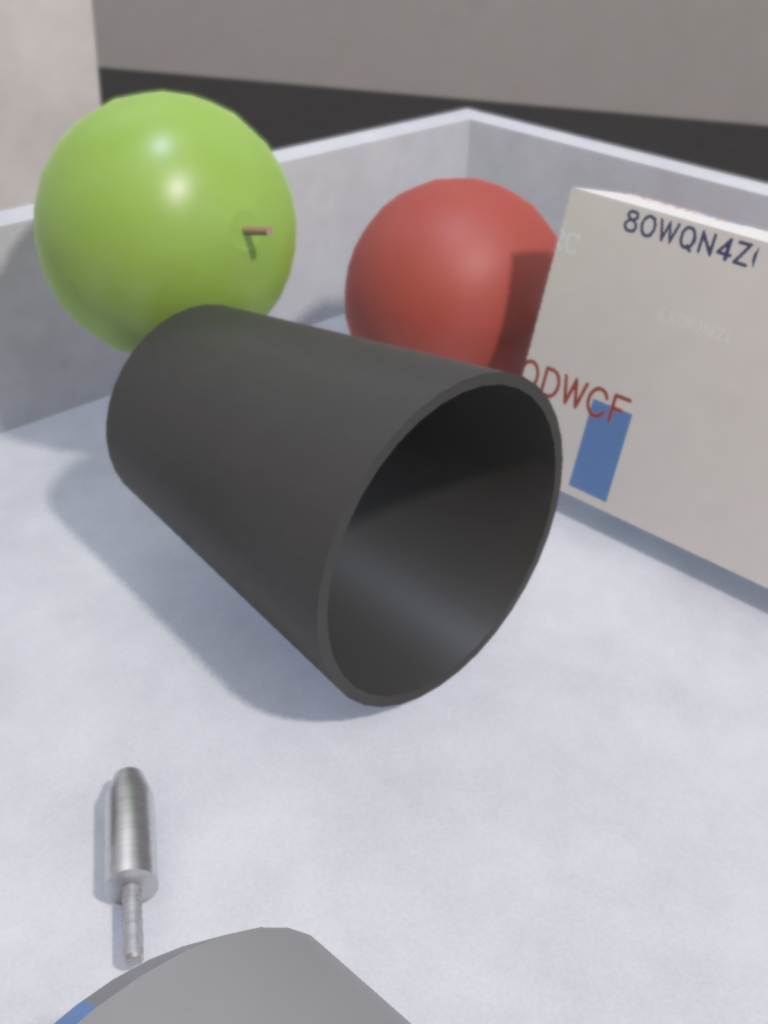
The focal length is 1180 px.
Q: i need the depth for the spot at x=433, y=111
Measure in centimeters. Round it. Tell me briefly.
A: Around 346 cm.
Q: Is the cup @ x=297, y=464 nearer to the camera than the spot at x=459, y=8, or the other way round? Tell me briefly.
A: The cup @ x=297, y=464, I think.
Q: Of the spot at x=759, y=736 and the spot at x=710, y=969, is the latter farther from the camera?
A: No
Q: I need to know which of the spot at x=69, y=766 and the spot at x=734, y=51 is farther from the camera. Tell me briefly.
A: Probably the spot at x=734, y=51.
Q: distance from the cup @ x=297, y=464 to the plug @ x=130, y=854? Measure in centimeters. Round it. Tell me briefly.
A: 9 cm or so.
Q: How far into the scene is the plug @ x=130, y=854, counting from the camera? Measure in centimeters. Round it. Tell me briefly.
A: 24 cm or so.
